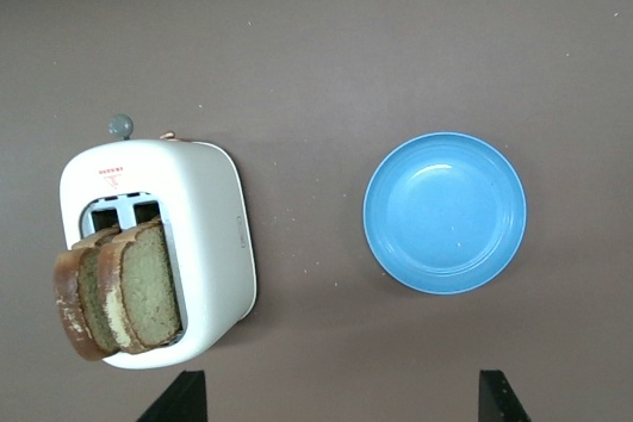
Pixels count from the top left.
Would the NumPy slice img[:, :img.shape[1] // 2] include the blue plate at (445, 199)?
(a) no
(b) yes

a

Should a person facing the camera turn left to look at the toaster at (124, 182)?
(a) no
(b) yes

a

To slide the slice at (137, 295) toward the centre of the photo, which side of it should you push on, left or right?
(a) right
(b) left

b

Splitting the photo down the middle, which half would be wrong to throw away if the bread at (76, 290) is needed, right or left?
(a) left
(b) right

a

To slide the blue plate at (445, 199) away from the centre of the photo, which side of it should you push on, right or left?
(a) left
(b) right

a

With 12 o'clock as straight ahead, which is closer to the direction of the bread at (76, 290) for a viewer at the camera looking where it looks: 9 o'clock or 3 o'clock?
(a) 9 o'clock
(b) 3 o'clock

a

